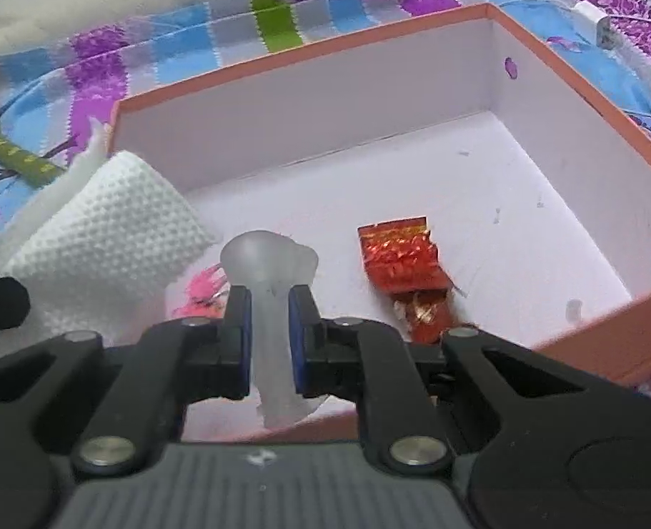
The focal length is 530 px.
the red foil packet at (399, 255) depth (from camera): 0.38m
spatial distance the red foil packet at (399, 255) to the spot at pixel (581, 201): 0.15m
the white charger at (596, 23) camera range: 0.51m
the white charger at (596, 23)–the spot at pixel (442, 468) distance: 0.62m
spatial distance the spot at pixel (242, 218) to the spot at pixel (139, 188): 0.26m
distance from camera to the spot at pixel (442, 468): 0.06m
